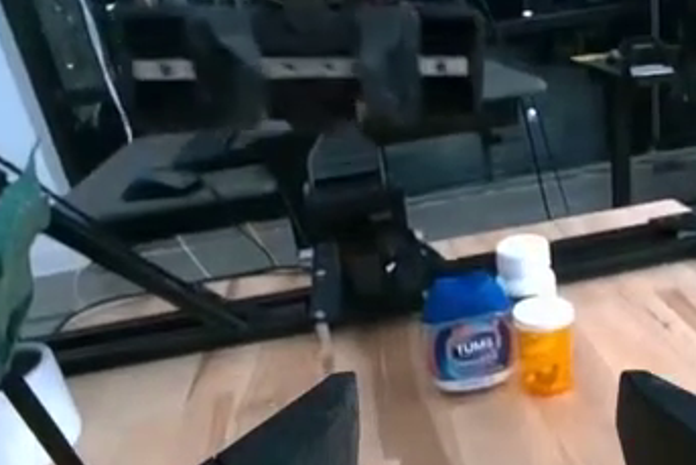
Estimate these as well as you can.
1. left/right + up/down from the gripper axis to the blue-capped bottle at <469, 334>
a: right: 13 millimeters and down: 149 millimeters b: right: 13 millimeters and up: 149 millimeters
a
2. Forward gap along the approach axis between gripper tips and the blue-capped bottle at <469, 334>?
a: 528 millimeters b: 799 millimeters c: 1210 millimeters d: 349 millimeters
d
